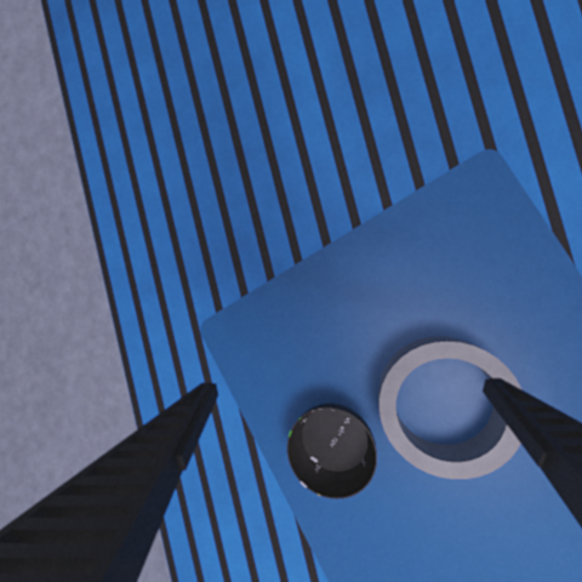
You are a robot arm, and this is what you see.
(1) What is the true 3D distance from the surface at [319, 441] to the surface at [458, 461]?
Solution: 10.9cm
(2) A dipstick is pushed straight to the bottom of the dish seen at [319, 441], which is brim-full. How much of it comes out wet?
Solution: 2.3cm
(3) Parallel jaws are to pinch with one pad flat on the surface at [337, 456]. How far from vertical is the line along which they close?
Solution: 0 deg
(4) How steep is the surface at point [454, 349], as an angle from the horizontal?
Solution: 1 deg
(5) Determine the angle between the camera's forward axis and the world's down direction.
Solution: 16 deg
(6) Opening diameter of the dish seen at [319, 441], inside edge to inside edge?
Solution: 6.9cm
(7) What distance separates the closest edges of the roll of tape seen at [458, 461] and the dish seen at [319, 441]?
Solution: 1.1cm
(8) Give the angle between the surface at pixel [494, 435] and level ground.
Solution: 89 deg
